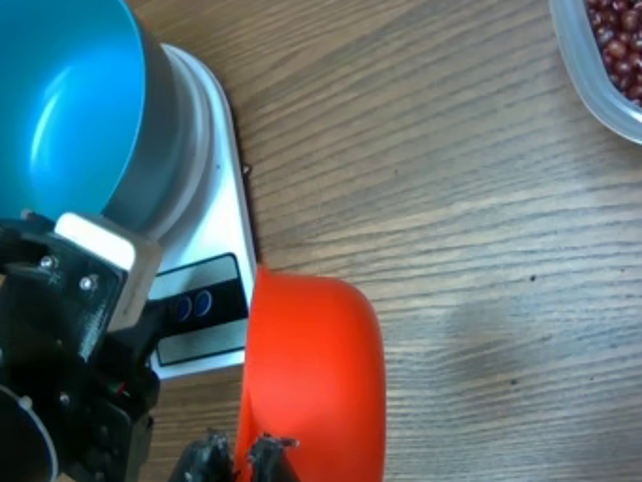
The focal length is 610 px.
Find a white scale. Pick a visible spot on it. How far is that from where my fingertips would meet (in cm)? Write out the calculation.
Where the fingertips would meet: at (249, 475), depth ≈ 9.5 cm
White scale: at (204, 224), depth ≈ 36.5 cm
Ahead = object depth - fingertip depth = 36.5 - 9.5 = 27.0 cm
Right of the fingertips ≈ -2.8 cm
Down from the fingertips ≈ -5.0 cm
Straight-line distance = √(ahead² + right² + down²) = √(27.0² + (-2.8)² + (-5.0)²) = 27.6 cm
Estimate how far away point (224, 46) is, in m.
0.406
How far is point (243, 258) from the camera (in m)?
0.352
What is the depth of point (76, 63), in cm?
39.4
